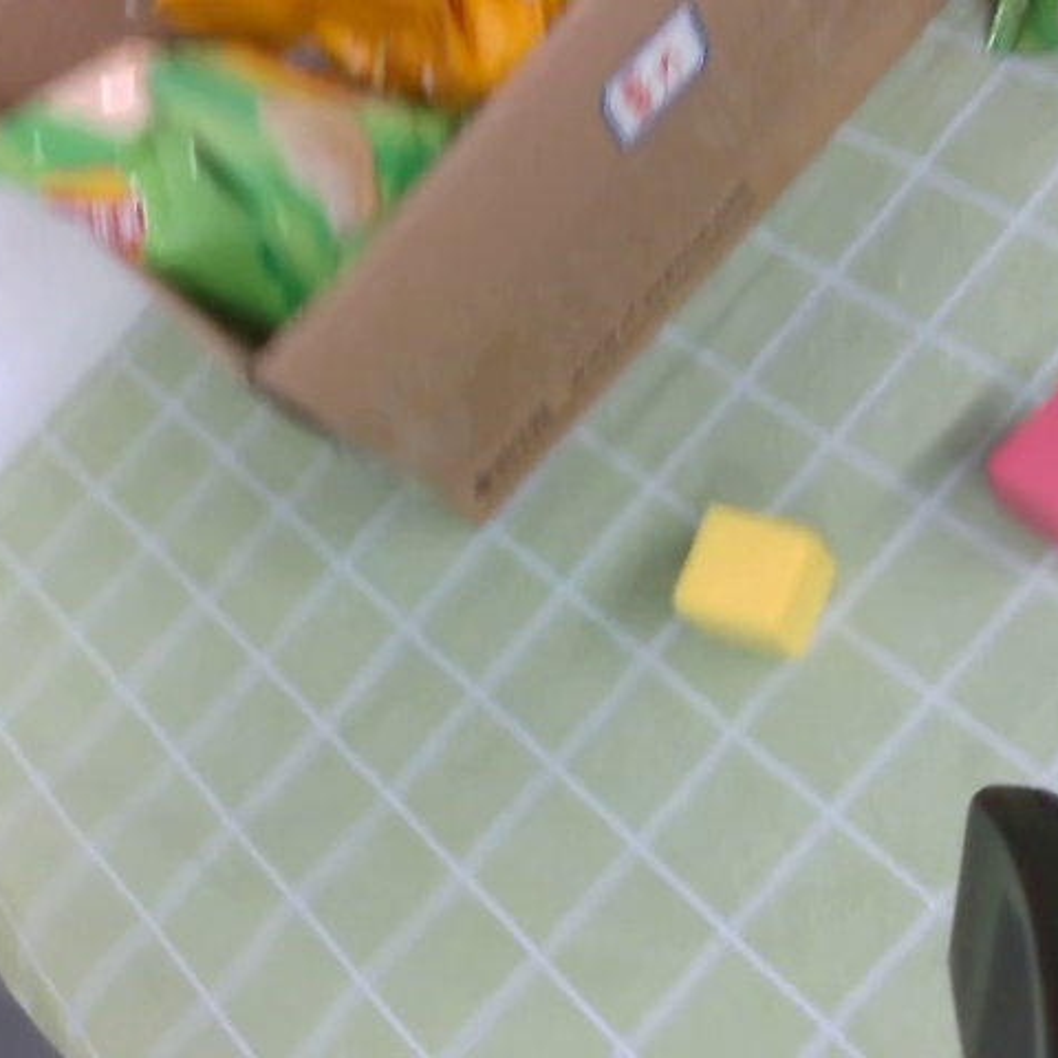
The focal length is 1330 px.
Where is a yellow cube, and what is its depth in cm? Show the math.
Pixel: (757, 578)
Edges: (687, 554), (827, 603)
Size in the image = √((827 − 687)² + (603 − 554)²) = 148 px
Actual size ≈ 4.9 cm
Depth = focal length × actual size / size in the image = 1330 × 4.9 / 148 = 44.0 cm
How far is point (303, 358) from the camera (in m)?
0.362
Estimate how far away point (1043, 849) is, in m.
0.097
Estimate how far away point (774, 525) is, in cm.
41.8
